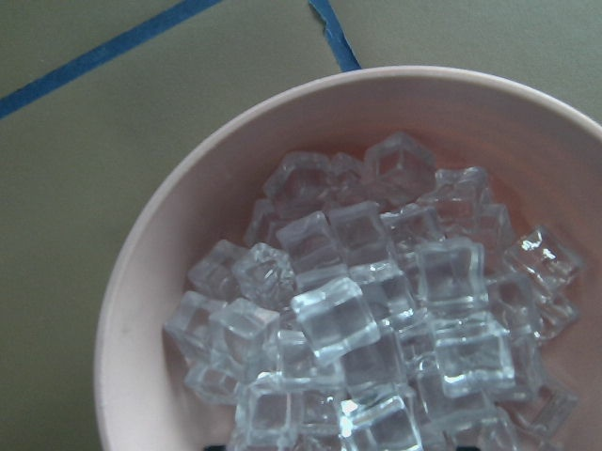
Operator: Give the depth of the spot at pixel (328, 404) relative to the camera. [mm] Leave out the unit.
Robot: 174
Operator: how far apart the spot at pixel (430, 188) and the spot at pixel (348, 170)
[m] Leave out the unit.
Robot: 0.036
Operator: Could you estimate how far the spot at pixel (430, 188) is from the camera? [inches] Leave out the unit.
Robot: 7.4
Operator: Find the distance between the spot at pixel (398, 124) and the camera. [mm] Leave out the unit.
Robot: 174
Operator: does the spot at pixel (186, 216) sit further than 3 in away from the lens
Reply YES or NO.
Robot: YES.
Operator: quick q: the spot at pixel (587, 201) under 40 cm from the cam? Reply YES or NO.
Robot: YES.
